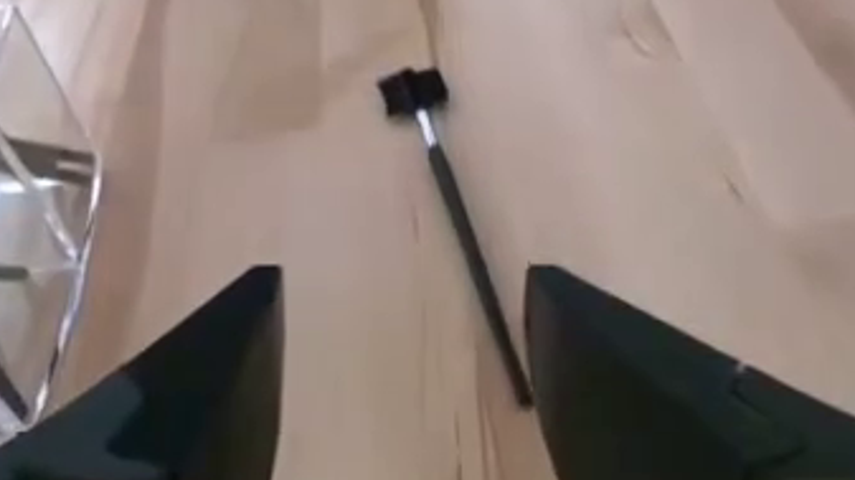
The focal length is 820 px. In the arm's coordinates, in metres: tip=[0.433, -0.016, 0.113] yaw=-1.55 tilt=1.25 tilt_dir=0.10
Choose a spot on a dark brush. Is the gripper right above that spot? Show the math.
Dark brush: pixel (460, 222)
Spot straight below the gripper: below the picture
Offset right in the picture ~ 0.008 m
Offset up in the picture ~ 0.124 m
Picture right, in the arm's axes = (cos(yaw), sin(yaw)) = (cos(-1.55), sin(-1.55)) = (0.021, -1.000)
Picture up, in the arm's axes = (-sin(yaw), cos(yaw)) = (1.000, 0.021)
Move = offset right * picture right + offset up * picture up = 0.008 * (0.021, -1.000) + 0.124 * (1.000, 0.021) = (0.124, -0.005) m
New position = tip + move = (0.433, -0.016) + (0.124, -0.005) = (0.557, -0.021) m
Distance to move = sqrt(0.124**2 + (-0.005)**2) = 0.124 m
Lined up (within 0.02 m)? 0.124 >= 0.02, so no
